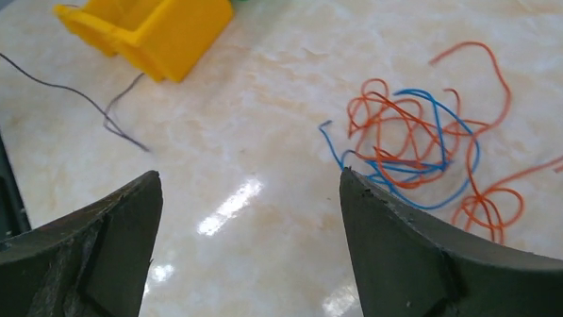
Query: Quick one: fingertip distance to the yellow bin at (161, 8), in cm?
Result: roughly 22.5 cm
